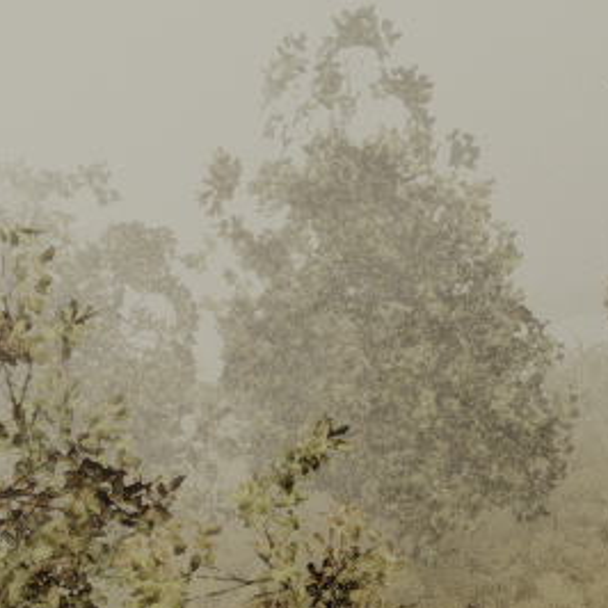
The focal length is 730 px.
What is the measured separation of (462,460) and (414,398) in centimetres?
109

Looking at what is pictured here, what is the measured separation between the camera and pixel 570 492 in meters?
10.9

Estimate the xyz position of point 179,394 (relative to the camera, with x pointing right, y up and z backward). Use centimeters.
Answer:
(-206, -158, -1219)

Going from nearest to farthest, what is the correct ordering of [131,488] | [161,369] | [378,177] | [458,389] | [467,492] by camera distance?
[131,488] < [458,389] < [467,492] < [378,177] < [161,369]

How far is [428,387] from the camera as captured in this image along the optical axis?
855 cm

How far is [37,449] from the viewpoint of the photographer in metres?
3.58

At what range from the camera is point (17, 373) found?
463 inches

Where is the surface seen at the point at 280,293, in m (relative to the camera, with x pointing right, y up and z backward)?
(-0.39, 0.07, -12.91)

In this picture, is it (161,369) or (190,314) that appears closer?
(161,369)

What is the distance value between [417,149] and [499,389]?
11.0 feet

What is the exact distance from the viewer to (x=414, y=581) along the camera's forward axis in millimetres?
8670

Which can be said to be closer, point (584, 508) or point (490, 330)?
point (490, 330)

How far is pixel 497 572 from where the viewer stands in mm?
9121

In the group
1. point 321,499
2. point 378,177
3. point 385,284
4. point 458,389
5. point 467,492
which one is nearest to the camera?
point 458,389

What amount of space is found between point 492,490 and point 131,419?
5687mm

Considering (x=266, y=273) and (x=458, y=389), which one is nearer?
(x=458, y=389)

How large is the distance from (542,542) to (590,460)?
4.70 m

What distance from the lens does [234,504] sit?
15.1 meters

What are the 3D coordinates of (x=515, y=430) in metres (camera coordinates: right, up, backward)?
(2.66, -1.62, -8.96)

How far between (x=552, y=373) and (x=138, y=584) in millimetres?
18373

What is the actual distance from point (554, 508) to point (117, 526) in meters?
6.96
